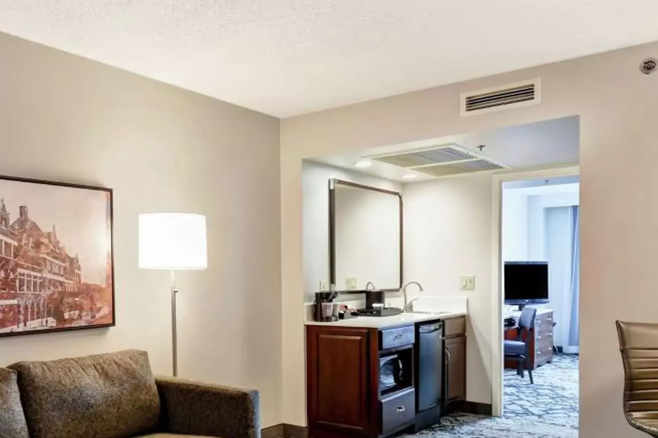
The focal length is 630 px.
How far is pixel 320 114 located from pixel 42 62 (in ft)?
7.11

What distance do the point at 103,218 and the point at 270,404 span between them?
207 centimetres

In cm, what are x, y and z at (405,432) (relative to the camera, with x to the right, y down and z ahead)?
(58, 167, 484)

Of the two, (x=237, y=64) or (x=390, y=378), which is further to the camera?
(x=390, y=378)

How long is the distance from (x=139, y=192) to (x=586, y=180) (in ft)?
8.38

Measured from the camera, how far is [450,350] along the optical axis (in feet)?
18.0

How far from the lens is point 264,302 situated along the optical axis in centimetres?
463

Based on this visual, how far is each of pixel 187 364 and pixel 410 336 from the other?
72.0 inches

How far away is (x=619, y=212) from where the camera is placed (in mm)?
3759

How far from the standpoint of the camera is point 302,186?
4.87m

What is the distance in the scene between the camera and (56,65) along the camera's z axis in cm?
323

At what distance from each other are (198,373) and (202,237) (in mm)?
1091

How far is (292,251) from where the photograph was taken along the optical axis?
15.9ft

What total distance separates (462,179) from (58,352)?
13.1 ft

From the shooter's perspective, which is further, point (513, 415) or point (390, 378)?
point (513, 415)

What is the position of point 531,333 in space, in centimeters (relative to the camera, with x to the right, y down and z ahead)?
(229, 136, 763)

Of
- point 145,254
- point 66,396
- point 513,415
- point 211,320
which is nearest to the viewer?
point 66,396

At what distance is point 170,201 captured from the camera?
12.8ft

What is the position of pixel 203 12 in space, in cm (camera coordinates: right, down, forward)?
(-59, -93, 295)

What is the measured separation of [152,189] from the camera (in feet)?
12.3

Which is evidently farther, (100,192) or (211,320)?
(211,320)

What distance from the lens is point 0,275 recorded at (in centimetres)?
278

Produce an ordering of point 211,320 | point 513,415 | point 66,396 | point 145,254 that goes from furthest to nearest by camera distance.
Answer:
point 513,415
point 211,320
point 145,254
point 66,396
